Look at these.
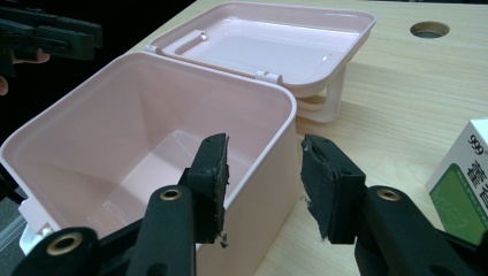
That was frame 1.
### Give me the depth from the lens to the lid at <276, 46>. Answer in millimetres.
289

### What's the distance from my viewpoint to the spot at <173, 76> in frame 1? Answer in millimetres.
261

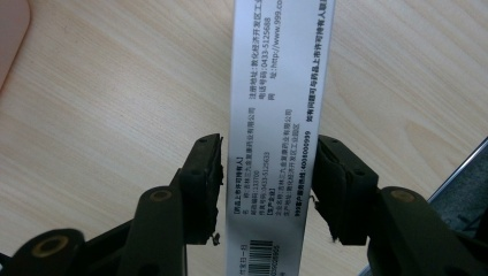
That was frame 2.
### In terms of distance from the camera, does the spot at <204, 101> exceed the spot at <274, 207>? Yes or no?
yes

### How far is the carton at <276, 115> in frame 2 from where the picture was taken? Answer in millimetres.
65

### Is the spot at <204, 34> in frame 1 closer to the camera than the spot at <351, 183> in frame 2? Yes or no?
no

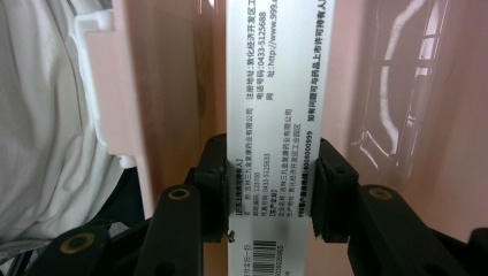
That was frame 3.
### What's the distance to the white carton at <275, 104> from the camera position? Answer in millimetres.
78

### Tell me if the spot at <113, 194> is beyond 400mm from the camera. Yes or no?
no

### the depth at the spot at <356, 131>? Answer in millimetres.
188

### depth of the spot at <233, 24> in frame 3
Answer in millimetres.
71

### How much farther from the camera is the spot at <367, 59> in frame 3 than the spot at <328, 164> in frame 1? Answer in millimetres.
95

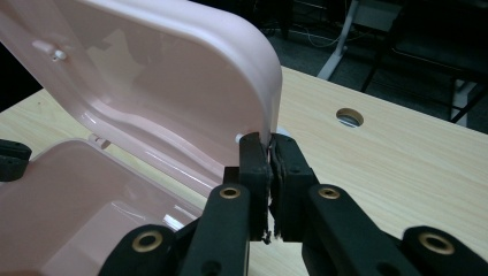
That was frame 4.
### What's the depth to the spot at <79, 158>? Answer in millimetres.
265

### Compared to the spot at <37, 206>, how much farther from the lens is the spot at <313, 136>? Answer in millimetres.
179

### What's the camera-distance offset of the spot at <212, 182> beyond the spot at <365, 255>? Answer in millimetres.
162

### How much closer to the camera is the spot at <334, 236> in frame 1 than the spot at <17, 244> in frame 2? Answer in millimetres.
116

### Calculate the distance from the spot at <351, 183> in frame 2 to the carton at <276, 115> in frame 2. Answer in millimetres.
30

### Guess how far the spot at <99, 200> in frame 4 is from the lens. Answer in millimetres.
326

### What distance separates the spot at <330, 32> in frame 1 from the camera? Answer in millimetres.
287

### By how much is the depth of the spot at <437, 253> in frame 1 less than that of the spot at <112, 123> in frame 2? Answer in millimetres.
120

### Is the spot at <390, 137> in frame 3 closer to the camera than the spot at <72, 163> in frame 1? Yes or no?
yes

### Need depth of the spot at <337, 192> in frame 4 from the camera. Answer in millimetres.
70

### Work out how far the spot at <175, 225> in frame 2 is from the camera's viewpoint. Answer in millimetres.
58

